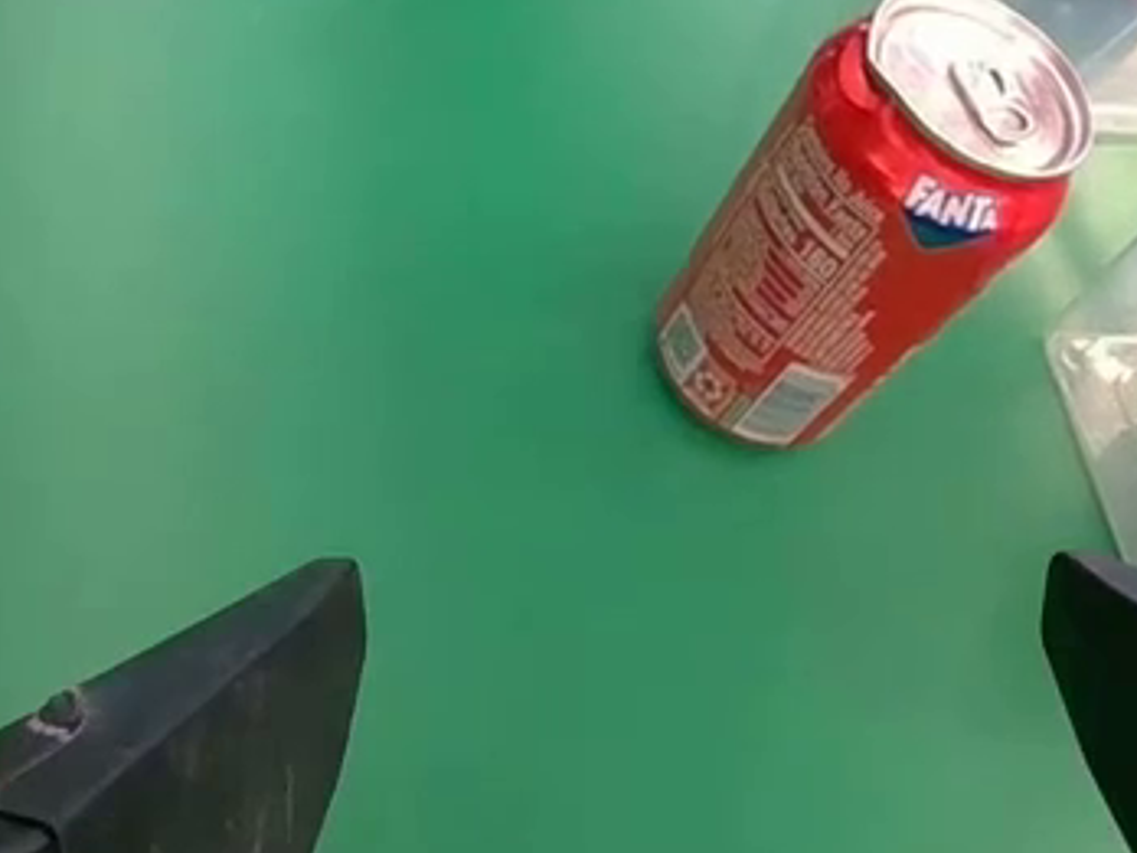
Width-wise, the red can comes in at 5.9 cm.
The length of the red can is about 12.7 cm.
